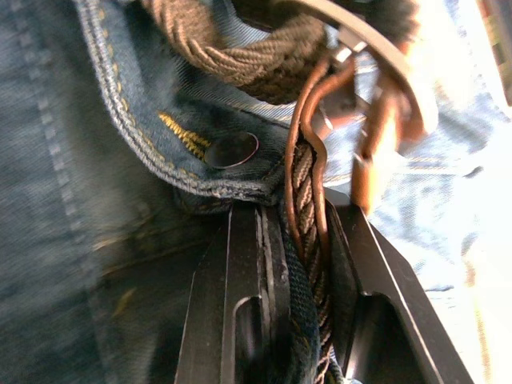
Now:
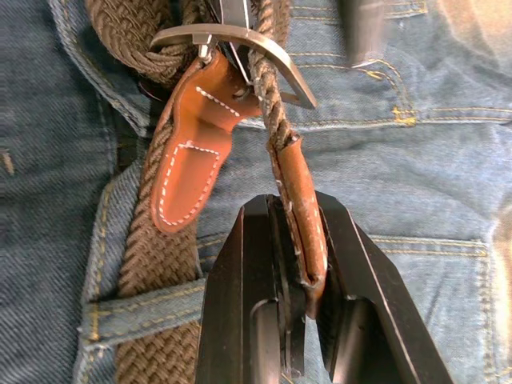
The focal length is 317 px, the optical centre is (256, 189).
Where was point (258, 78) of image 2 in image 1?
moved
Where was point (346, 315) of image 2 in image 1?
on the gripper
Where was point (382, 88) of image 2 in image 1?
hidden
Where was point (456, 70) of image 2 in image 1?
hidden
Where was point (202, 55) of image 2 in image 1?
moved
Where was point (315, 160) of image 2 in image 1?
hidden
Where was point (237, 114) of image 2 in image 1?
moved
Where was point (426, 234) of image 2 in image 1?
hidden
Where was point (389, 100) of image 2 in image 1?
hidden
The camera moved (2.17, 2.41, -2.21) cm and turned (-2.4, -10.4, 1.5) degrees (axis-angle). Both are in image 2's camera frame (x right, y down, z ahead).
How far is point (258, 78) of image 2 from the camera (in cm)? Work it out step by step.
Match in image 1: it moved, so can't triangulate
Estimated depth ≈ 7.8 cm
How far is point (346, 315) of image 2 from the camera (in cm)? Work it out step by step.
Match in image 1: it moves with the camera, so can't triangulate
Estimated depth ≈ 5.8 cm
